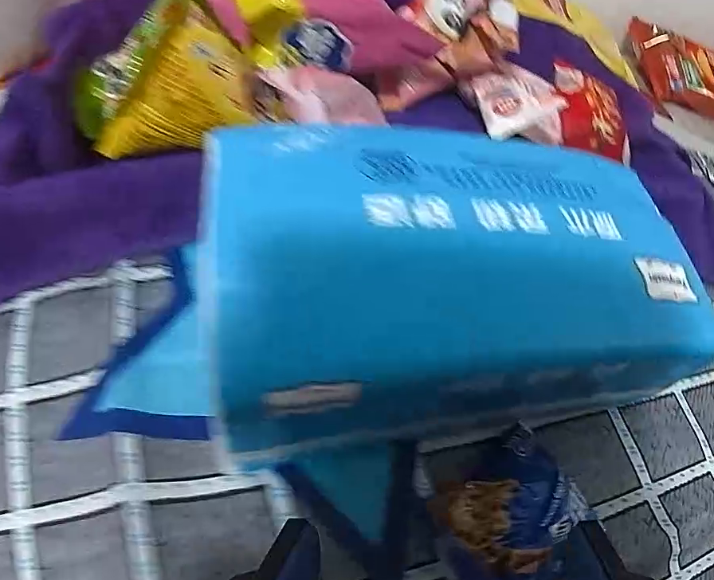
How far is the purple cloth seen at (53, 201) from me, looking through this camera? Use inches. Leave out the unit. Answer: 5.5
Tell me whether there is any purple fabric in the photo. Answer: Yes, there is.
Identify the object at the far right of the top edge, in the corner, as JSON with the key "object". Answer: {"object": "red snack packet"}
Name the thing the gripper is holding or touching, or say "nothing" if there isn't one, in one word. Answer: Packet
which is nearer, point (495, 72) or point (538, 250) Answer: point (538, 250)
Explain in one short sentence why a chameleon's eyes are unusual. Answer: A chameleon can move each of its eyes independently of the other.
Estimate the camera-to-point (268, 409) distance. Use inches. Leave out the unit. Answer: 3.7
